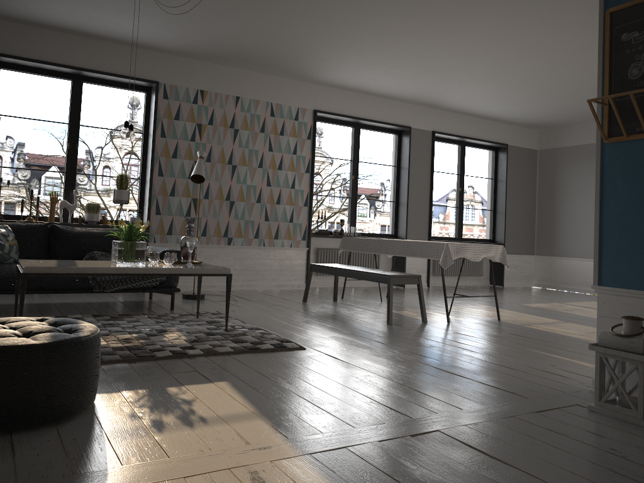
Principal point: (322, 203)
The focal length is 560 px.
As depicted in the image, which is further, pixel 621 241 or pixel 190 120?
pixel 190 120

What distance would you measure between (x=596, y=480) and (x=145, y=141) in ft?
20.8

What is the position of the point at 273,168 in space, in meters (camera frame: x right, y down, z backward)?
(-0.68, -0.50, -7.83)

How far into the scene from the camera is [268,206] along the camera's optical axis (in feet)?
25.5

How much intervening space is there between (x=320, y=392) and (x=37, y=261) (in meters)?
2.52

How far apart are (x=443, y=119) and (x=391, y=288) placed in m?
5.02

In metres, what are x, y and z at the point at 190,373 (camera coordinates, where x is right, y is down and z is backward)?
(-0.73, 0.95, -3.12)

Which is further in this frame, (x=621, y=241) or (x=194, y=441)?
(x=621, y=241)

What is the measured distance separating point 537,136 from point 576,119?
3.65ft

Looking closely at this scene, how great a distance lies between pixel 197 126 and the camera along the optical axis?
727cm

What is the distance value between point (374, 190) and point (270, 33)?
41.1 m

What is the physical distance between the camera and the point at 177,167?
713cm

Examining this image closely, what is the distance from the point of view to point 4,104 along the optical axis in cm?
3313

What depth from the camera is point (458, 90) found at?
8.13 m

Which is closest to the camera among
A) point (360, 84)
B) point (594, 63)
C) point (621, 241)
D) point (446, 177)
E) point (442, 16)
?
point (621, 241)

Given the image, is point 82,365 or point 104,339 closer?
point 82,365

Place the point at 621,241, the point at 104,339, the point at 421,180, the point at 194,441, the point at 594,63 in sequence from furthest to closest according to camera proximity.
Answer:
1. the point at 421,180
2. the point at 594,63
3. the point at 104,339
4. the point at 621,241
5. the point at 194,441

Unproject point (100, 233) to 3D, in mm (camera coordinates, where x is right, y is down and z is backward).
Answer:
(-2231, 298, -5617)

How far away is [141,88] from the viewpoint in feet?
23.3

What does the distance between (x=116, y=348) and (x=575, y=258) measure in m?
8.59

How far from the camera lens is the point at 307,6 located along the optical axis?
5.38m

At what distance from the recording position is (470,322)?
5526 mm

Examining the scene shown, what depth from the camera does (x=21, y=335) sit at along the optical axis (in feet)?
7.57
